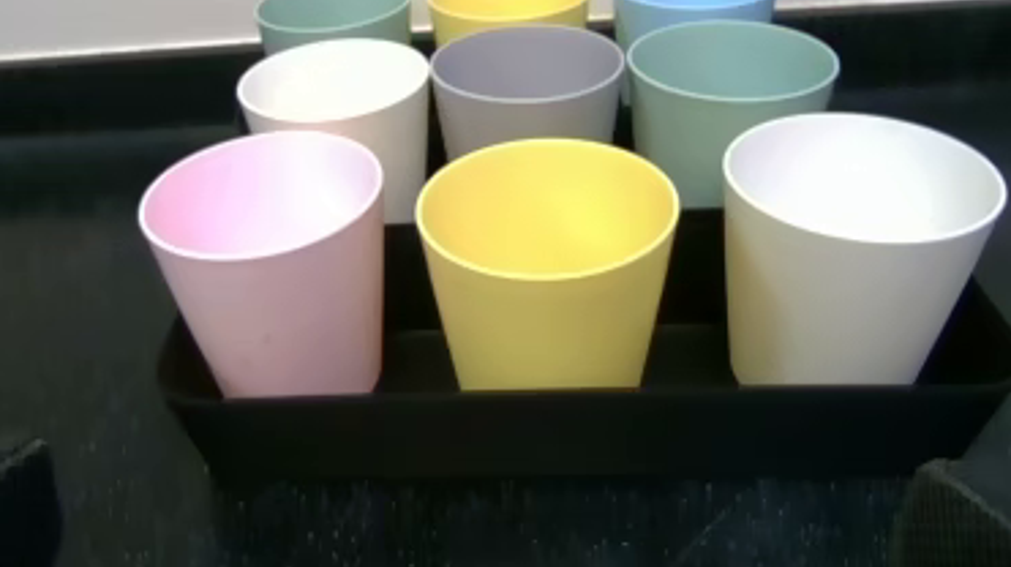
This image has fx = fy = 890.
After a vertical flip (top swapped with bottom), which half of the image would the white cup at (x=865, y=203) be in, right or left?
Right
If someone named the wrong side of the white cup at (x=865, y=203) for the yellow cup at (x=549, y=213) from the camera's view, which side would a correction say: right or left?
Left
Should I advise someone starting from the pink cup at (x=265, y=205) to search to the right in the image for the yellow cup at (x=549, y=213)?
Yes
